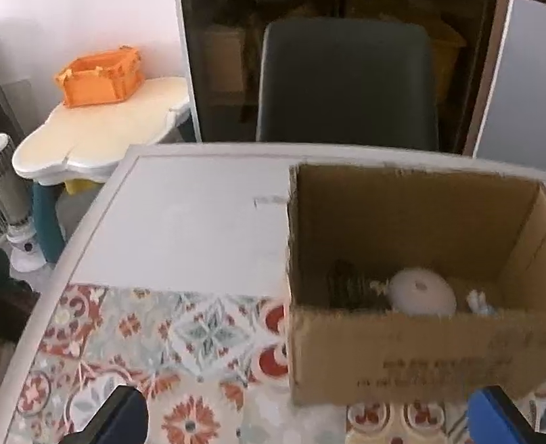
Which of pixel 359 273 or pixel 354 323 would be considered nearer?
pixel 354 323

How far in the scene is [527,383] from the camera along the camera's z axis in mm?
290

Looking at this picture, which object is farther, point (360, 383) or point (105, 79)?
point (105, 79)

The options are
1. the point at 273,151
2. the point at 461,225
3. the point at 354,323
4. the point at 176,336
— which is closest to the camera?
the point at 354,323

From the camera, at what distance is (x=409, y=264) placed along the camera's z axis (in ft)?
1.329

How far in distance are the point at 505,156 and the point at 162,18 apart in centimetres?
125.6

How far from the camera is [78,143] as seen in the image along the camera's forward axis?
1209mm

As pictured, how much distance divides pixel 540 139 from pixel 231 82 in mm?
923

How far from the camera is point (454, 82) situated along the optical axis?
112.3 cm

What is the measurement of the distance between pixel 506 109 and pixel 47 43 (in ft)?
5.632

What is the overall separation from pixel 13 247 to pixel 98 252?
128.8 cm

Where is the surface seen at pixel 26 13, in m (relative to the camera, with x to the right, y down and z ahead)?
(-1.049, -0.911, 1.373)

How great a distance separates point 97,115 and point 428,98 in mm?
1077

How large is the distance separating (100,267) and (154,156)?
9.20 inches

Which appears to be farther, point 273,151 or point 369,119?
point 369,119

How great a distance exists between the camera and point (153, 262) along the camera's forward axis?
0.480 meters

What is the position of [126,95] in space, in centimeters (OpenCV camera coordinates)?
(-52.9, -46.4, 139.6)

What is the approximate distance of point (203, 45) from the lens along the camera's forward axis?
114.9cm

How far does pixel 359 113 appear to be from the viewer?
0.880 meters

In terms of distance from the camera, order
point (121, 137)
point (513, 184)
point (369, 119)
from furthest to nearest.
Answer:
point (121, 137)
point (369, 119)
point (513, 184)

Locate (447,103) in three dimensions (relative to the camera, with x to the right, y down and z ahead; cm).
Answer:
(52.7, -37.8, 117.1)

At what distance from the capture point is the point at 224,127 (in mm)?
1324

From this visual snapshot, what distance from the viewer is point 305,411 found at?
336 mm
